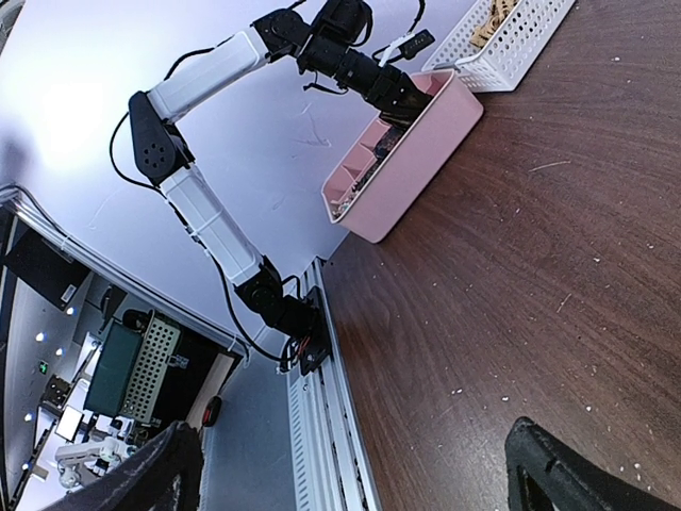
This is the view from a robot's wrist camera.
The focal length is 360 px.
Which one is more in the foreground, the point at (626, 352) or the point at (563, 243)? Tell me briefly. The point at (626, 352), I think.
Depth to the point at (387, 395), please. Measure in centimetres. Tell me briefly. Around 36.9 centimeters.
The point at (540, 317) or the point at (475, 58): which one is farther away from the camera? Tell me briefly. Looks like the point at (475, 58).
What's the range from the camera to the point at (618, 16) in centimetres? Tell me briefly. About 31.8 centimeters.
